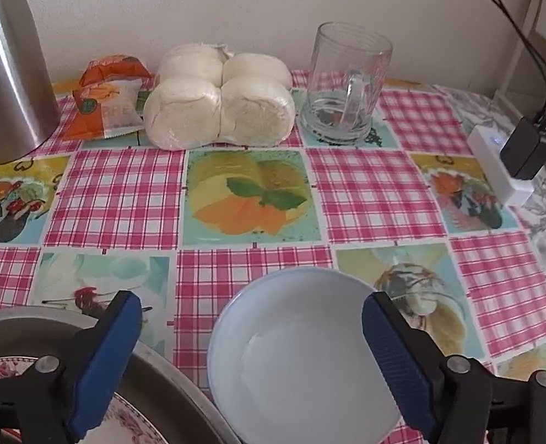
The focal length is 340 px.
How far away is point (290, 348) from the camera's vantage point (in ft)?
0.646

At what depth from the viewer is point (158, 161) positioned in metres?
0.316

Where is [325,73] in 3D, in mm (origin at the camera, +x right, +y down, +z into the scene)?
(54, -146, 311)

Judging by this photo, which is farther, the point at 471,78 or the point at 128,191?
the point at 471,78

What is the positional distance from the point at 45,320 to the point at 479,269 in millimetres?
346

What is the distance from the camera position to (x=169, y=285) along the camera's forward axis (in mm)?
241

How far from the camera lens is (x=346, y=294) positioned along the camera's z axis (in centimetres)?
20.0

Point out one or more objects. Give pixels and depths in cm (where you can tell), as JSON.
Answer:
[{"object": "wide metal pan", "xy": [218, 440], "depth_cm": 13.3}, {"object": "white bowl", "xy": [295, 371], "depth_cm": 19.0}, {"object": "orange packet", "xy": [111, 98], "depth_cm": 31.3}, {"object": "glass mug", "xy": [347, 84]}]

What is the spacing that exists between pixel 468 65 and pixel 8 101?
28.17 inches

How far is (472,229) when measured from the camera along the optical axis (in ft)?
1.004

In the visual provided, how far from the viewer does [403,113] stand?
16.63 inches

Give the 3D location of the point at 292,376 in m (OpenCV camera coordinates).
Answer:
(0.013, 0.093, 0.188)

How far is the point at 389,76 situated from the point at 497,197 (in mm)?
292

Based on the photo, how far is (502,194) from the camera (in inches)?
13.20

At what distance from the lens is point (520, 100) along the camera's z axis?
0.539 m

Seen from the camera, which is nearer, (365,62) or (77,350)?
(77,350)

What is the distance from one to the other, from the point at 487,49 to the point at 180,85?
56.9 centimetres

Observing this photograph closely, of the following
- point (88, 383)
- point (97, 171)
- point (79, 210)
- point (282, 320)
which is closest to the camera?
point (88, 383)
